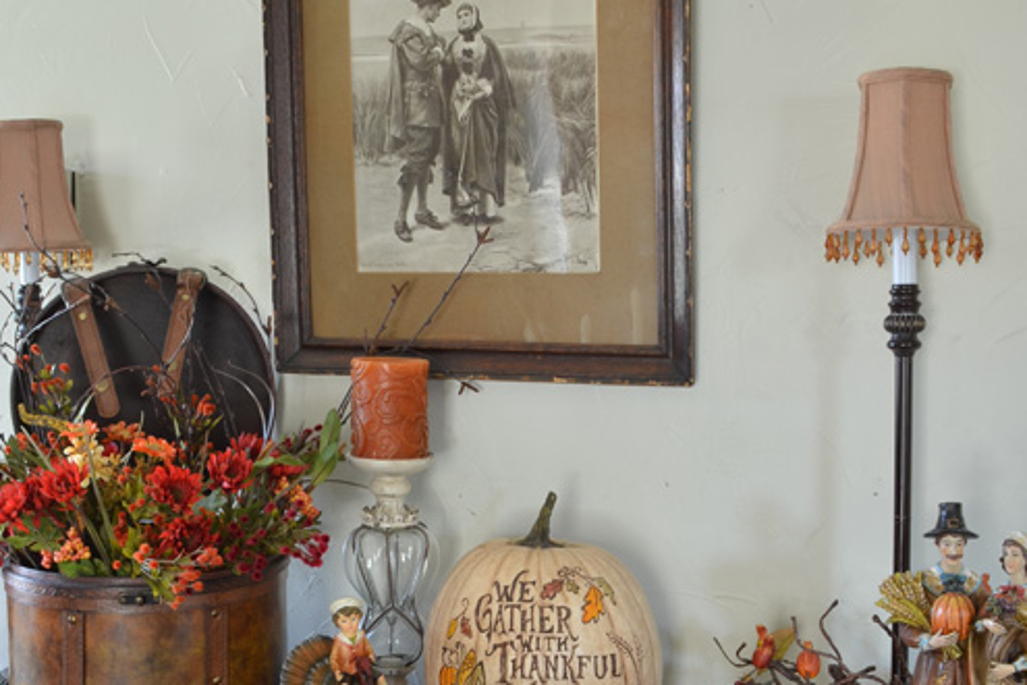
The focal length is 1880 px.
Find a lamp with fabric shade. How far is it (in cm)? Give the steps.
Position in the image: (901, 227)
Endpoints: (897, 675), (905, 69)
Span in pixels = √((905 - 897)² + (675 - 69)²) = 606 px
Physical span ≈ 60.2 cm
Depth = focal length × physical span / span in pixels = 1880 × 60.2 / 606 = 186.8 cm
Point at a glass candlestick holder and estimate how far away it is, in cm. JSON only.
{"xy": [391, 567], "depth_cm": 213.7}
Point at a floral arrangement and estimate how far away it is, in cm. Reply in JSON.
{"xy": [144, 492], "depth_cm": 194.7}
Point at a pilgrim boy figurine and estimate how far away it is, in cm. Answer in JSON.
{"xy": [353, 650], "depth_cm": 200.4}
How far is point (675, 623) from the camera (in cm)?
214.2
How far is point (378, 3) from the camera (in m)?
2.162
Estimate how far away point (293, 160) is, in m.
2.214
